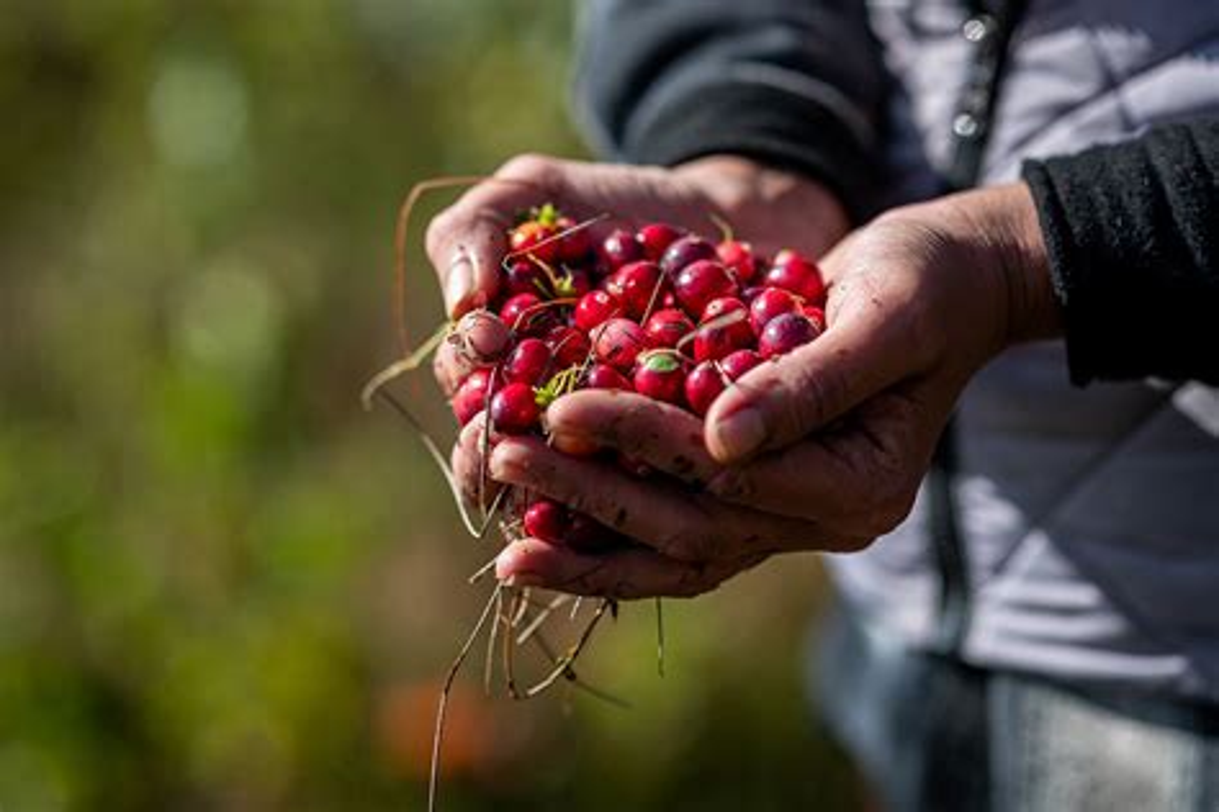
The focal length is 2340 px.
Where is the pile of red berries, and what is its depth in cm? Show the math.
Pixel: (631, 327)
Opposite edges: (453, 397), (816, 268)
Size in pixels = √((816 - 453)² + (397 - 268)²) = 385 px
True size ≈ 11.5 cm
Distance from the camera = focal length × true size / size in pixels = 2340 × 11.5 / 385 = 69.9 cm
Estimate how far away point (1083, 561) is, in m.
0.790
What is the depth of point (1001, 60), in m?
0.769
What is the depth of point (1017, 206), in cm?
70.2
